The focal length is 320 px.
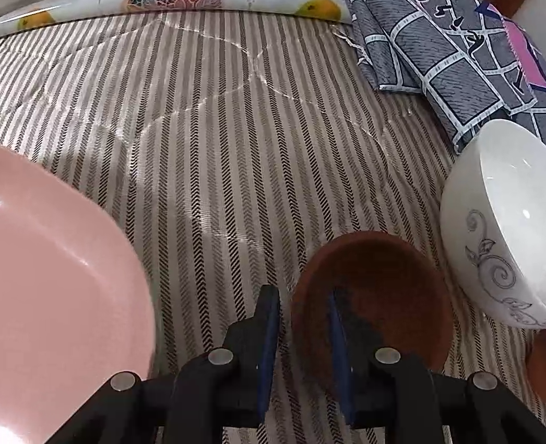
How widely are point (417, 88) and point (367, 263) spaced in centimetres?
15.8

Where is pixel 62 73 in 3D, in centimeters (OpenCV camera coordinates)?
(-14.6, -9.8, 16.7)

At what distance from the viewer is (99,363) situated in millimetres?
101

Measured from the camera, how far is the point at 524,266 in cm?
15.6

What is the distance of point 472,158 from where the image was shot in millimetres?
124

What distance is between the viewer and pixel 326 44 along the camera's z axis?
22.6 cm

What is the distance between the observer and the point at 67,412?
0.301 ft

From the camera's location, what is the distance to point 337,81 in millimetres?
209

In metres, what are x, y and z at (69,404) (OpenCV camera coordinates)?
(-0.083, 0.072, 0.093)

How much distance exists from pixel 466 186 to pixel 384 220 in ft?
0.170

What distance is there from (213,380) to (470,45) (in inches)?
12.12

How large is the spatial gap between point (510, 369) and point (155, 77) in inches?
11.34

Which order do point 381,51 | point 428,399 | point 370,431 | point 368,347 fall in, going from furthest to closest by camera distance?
point 381,51 → point 370,431 → point 368,347 → point 428,399

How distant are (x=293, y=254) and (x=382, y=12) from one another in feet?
0.598

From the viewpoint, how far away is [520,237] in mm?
161

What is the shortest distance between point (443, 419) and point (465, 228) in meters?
0.090

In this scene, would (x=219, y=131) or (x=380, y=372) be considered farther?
(x=219, y=131)

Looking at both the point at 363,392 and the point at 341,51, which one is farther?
the point at 341,51

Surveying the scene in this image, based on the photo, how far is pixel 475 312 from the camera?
153 mm

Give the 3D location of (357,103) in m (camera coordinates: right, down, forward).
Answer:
(0.057, -0.081, 0.204)

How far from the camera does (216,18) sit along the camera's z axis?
0.708 feet

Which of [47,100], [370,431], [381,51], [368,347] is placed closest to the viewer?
[368,347]

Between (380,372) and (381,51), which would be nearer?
(380,372)
